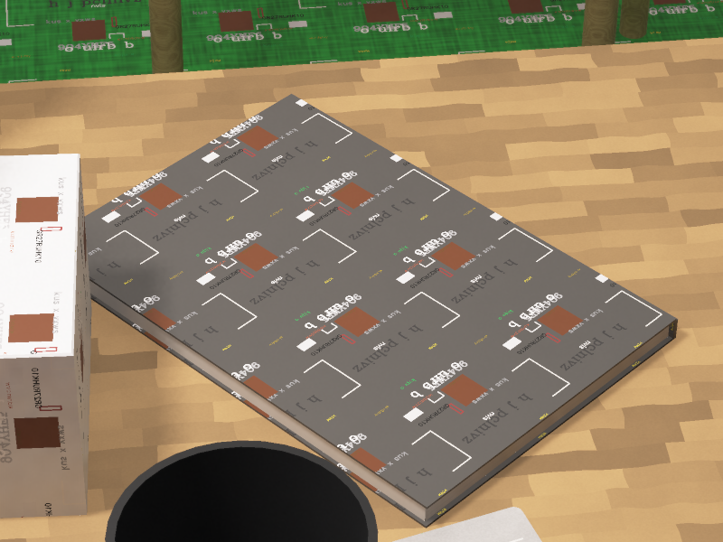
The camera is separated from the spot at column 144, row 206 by 1.026 m.
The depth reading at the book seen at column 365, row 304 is 0.980 m.
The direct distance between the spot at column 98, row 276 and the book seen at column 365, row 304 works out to 0.107 m.
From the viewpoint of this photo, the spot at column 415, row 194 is 1.034 m away.
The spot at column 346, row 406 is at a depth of 0.936 m.
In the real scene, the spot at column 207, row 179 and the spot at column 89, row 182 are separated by 0.053 m, point to point.
